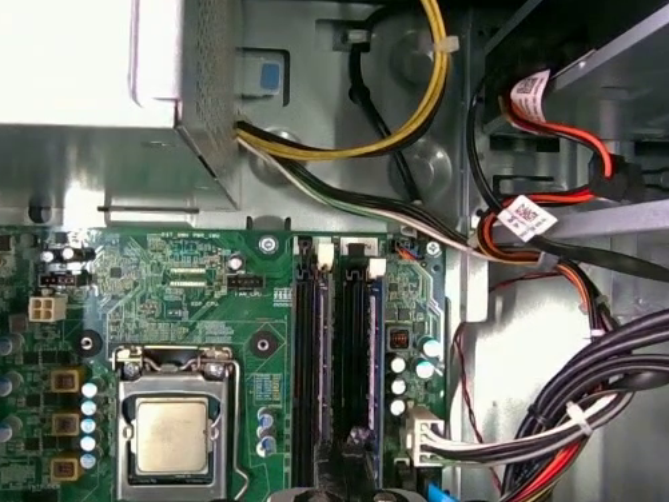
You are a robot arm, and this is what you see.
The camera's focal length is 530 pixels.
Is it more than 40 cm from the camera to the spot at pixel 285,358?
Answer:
no
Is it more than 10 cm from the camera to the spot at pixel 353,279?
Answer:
yes
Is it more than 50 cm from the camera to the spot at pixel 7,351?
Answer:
no
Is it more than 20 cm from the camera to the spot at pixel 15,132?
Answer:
no
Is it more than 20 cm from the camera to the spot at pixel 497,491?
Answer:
yes
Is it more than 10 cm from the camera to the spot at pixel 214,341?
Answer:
yes
